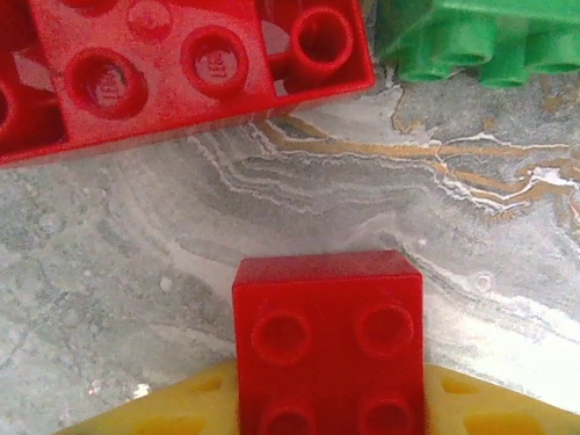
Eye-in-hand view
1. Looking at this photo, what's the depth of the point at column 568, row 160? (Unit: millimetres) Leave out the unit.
95
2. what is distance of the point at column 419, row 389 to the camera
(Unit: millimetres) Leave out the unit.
75
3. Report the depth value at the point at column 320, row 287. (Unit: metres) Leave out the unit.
0.074
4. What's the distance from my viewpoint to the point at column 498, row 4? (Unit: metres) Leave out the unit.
0.059
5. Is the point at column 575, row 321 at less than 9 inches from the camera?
Yes
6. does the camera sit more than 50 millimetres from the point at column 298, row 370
Yes
